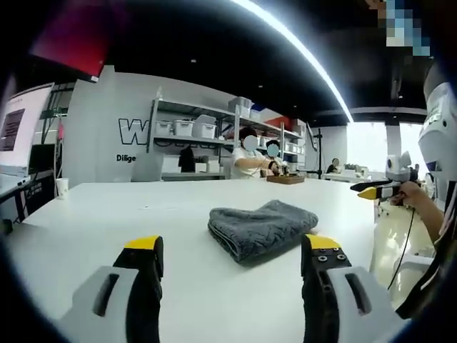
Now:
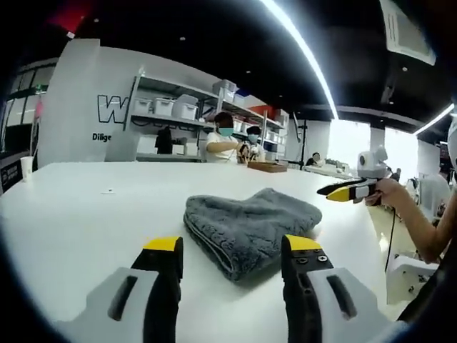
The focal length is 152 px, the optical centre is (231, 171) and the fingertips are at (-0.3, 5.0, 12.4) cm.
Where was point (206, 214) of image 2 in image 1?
[223, 220]
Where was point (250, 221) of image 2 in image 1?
[254, 224]
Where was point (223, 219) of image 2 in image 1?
[235, 223]
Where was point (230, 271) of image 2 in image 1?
[236, 254]
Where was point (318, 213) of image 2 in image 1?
[313, 217]
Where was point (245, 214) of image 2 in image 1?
[252, 219]
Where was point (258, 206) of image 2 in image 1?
[263, 213]
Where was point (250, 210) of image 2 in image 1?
[256, 216]
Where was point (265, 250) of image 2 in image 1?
[259, 241]
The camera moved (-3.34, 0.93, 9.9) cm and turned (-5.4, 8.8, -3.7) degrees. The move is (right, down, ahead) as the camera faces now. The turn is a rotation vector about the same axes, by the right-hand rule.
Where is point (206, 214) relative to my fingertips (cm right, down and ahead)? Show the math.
In image 1: (223, 220)
Lens distortion: too large to triangulate
Depth by eye ≈ 20.9 cm
Right of the camera ≈ -3.5 cm
Down from the camera ≈ 6.1 cm
From the fingertips = (right, down, depth) − fingertips = (-3.5, 6.1, 20.9) − (-0.3, 5.0, 12.4) = (-3.2, 1.1, 8.5) cm
Between the fingers? no
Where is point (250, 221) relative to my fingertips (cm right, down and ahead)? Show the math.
In image 1: (254, 224)
Lens distortion: small
With the camera's turn undone = (254, 224) rotated by (5.4, -8.8, 3.7) degrees = (227, 209)
Disparity in x = 227 − 250 = -23 px
Pixels from centre = 227 − 231 = -4 px
Depth = (focal length × move right − pixels from centre × move ahead) / disparity = (152 × (-3.34) − (-4) × 9.9) / (-23) = (-507.68 − (-39.6)) / (-23) = -468.08 / (-23) = 20.4 cm
Right of the camera ≈ 2.7 cm
Down from the camera ≈ 7.1 cm
From the fingertips = (right, down, depth) − fingertips = (2.7, 7.1, 20.4) − (-0.3, 5.0, 12.4) = (3.0, 2.1, 8.0) cm
Between the fingers? no
